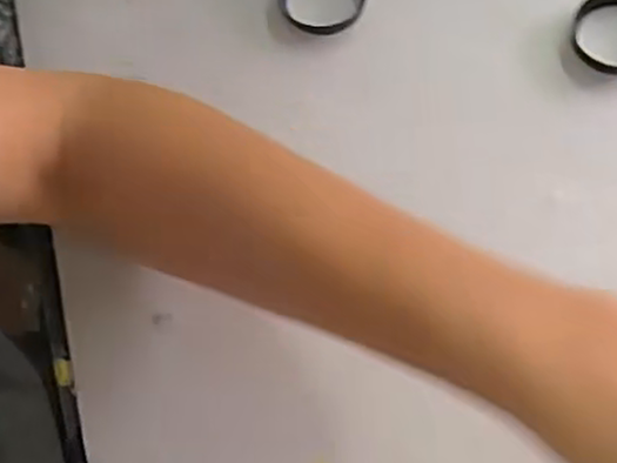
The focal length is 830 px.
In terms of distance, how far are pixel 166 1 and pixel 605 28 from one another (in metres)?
0.220

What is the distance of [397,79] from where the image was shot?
1.276 ft

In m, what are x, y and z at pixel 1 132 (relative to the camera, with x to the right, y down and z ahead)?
(-0.107, -0.036, 0.303)

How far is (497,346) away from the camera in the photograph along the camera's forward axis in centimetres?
21.0

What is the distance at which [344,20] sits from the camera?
1.287 ft

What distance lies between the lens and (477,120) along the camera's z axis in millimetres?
380

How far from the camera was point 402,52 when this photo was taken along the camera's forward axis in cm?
39.3

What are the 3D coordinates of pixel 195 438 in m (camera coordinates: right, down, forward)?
(-0.044, 0.083, 0.350)

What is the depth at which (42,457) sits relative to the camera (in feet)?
1.457

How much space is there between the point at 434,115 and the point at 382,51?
4.2 cm

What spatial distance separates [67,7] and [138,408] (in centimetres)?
21.0

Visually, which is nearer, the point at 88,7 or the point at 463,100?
the point at 463,100

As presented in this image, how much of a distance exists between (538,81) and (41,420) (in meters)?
0.303

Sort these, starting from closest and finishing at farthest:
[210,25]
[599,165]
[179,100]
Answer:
[179,100] → [599,165] → [210,25]

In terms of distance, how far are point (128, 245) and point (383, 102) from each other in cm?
14.0

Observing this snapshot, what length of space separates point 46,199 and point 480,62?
0.666ft

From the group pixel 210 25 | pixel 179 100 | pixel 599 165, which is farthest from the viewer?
pixel 210 25

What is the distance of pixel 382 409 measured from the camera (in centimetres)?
34.1

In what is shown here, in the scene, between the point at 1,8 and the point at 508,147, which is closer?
the point at 508,147

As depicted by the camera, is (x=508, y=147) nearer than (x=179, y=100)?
No

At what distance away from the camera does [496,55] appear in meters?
0.384

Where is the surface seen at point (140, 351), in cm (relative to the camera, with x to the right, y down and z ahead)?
(-6.9, 4.9, 36.1)

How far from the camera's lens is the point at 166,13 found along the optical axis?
42.2cm
